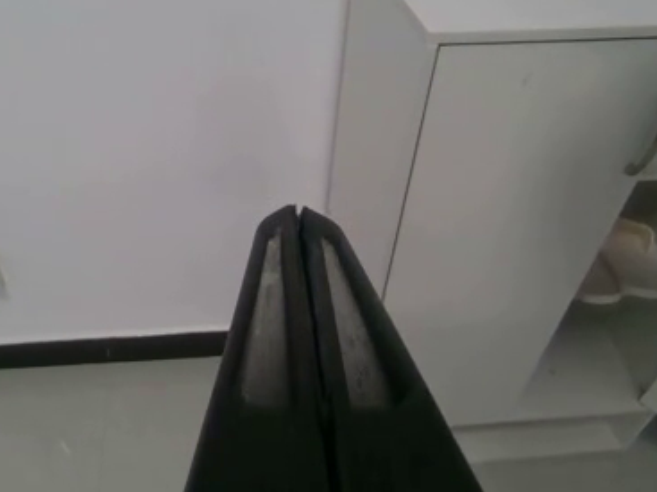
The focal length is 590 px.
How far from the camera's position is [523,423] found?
1022 millimetres

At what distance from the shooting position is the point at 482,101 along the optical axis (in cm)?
48.8

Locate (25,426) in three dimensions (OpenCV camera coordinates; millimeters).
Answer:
(-520, 312, 936)

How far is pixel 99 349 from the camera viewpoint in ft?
3.30

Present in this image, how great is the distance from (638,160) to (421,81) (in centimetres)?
23.6

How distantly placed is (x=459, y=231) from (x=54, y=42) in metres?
0.50

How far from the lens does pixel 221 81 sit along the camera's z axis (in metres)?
0.72

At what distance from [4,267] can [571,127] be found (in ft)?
2.60

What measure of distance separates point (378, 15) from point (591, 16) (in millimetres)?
187

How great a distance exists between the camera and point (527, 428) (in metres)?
1.03

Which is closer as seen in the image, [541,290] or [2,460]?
[541,290]

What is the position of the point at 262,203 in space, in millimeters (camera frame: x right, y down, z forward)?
(-100, -64, 858)

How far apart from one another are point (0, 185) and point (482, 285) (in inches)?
25.06

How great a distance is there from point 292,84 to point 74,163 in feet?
1.02

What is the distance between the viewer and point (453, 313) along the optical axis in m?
0.68

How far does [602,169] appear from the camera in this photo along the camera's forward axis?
57.3cm

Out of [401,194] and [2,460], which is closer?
[401,194]

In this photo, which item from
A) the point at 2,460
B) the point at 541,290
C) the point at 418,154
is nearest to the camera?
the point at 418,154

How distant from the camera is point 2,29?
62.1 cm

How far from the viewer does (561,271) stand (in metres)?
0.67

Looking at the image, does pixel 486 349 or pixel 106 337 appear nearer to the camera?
pixel 486 349

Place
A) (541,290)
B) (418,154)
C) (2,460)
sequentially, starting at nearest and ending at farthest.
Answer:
(418,154)
(541,290)
(2,460)

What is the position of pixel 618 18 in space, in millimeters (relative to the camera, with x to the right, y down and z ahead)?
(221, -176, 481)
